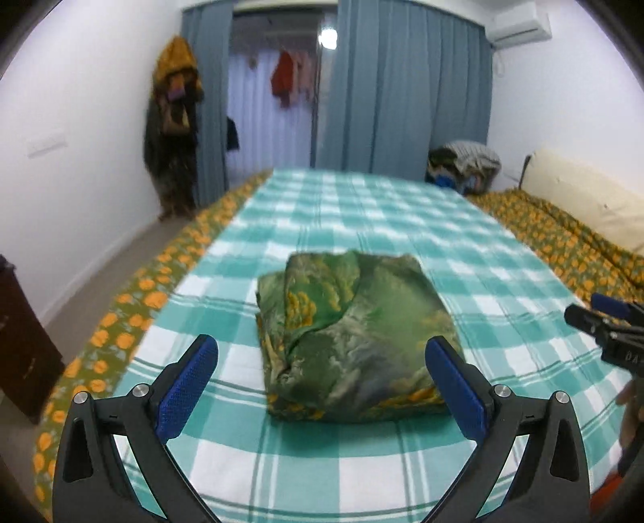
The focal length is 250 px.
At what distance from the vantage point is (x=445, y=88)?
5.985 feet

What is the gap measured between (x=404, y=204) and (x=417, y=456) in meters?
1.031

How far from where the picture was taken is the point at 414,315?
343mm

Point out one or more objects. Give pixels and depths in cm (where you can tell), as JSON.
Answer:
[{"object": "teal checked bedspread", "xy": [362, 209], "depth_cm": 93.5}, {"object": "pillow", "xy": [584, 201]}]

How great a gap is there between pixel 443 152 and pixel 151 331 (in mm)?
2608

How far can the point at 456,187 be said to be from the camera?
83.53 inches

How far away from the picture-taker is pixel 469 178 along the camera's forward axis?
2026 millimetres

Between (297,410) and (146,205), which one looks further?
(146,205)

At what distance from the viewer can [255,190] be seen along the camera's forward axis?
3.463 feet

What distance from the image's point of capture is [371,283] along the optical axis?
0.399 meters

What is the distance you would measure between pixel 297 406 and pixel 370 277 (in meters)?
0.240

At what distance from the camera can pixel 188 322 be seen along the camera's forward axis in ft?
1.213

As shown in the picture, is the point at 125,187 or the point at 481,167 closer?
the point at 125,187

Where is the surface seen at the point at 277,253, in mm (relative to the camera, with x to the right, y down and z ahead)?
(-104, -35, 591)

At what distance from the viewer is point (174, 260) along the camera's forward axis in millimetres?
528

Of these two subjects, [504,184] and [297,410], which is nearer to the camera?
[297,410]

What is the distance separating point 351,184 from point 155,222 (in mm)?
1987

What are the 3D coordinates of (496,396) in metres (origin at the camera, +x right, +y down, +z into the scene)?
(0.063, 0.047, 0.065)
